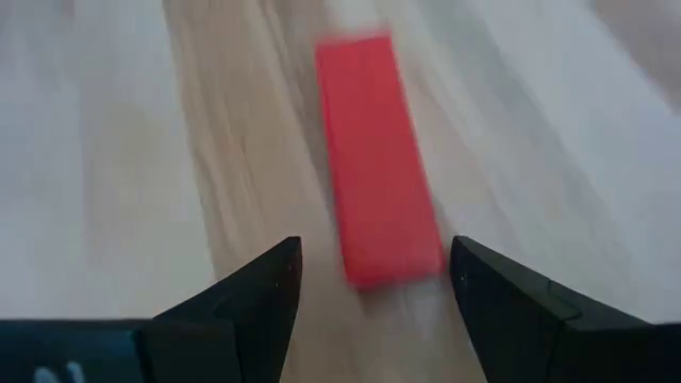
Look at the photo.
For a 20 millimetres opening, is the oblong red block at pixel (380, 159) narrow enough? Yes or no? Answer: no
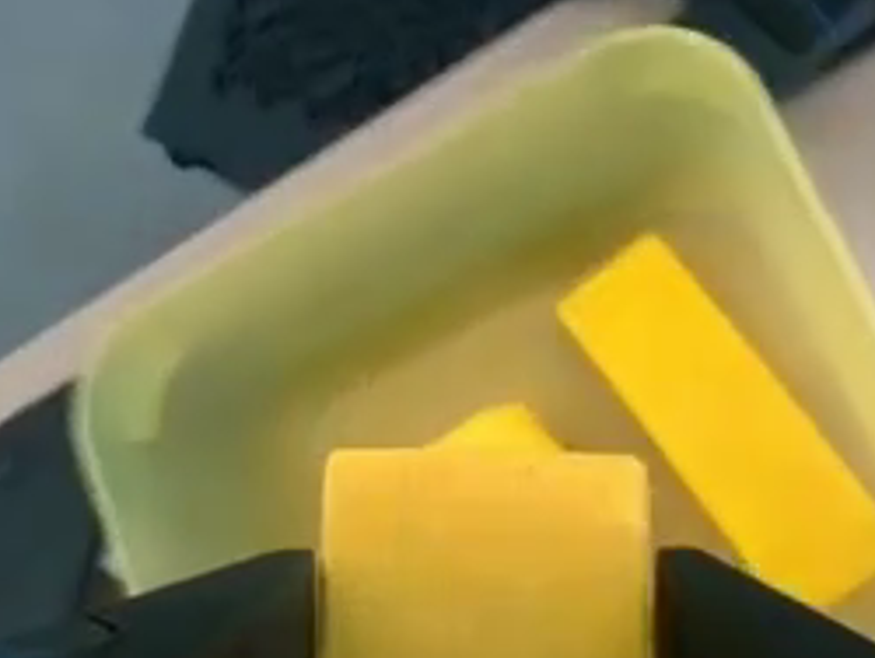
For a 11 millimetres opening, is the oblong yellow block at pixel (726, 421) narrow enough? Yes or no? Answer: no
